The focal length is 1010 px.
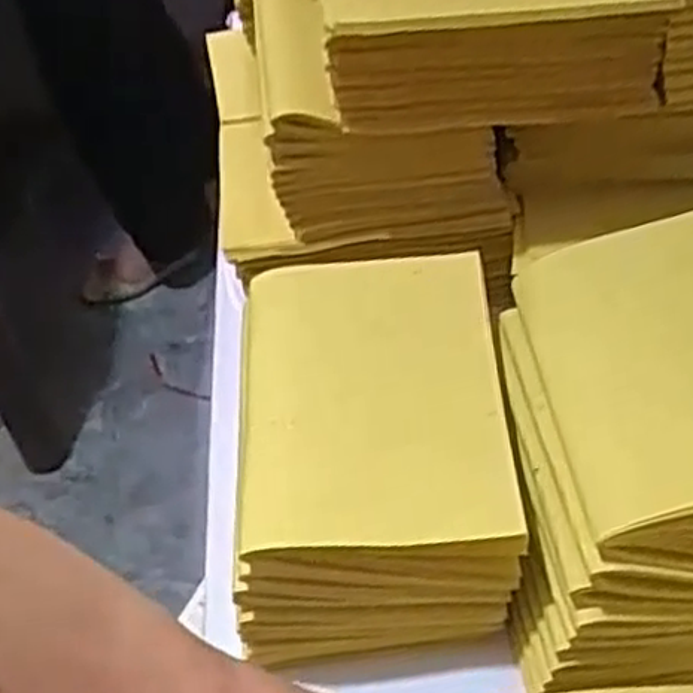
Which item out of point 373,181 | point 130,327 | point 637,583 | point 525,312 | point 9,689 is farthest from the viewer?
point 130,327

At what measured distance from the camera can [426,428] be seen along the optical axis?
54.7 cm

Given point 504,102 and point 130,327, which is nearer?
point 504,102

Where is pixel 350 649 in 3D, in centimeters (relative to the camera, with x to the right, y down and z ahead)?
(0.2, 13.9, 45.8)

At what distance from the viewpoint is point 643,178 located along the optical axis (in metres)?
0.577

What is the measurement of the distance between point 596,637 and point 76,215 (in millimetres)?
1932

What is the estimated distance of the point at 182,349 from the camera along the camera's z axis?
194.0cm

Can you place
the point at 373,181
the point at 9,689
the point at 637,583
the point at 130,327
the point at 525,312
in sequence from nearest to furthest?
the point at 9,689 → the point at 637,583 → the point at 525,312 → the point at 373,181 → the point at 130,327

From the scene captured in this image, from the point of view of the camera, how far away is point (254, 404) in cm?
54.6

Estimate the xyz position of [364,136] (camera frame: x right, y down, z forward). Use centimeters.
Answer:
(0.9, -10.6, 51.9)

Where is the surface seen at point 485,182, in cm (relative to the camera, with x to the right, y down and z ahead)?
(7.5, -8.9, 55.0)

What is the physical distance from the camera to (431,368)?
53.3cm

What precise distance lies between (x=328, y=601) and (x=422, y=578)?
4.3 cm

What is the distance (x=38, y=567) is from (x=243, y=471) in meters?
0.223

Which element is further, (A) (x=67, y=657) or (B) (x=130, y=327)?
(B) (x=130, y=327)

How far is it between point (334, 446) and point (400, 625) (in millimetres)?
139

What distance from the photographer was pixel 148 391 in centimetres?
192.3

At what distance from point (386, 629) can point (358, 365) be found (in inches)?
5.84

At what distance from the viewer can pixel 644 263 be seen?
18.40 inches

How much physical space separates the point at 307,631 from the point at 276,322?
6.28 inches

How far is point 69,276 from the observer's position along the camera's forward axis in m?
2.206

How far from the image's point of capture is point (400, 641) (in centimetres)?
45.5

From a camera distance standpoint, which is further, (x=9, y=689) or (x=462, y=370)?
(x=462, y=370)
